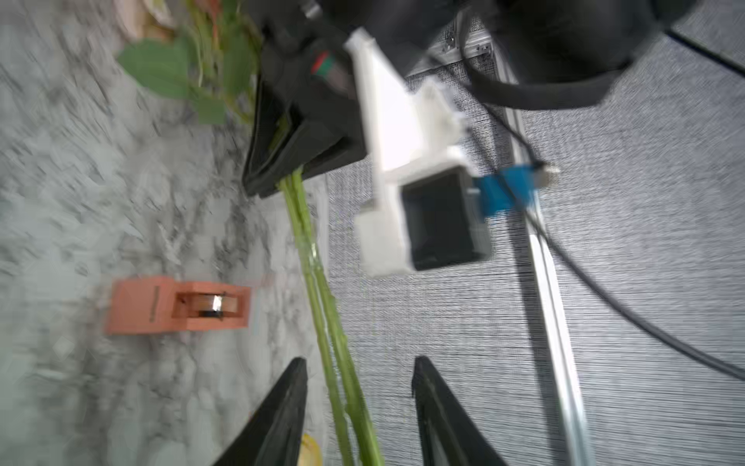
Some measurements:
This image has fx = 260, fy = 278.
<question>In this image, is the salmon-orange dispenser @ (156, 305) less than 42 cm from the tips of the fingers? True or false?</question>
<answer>true</answer>
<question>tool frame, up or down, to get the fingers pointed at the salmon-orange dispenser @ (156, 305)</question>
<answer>down</answer>
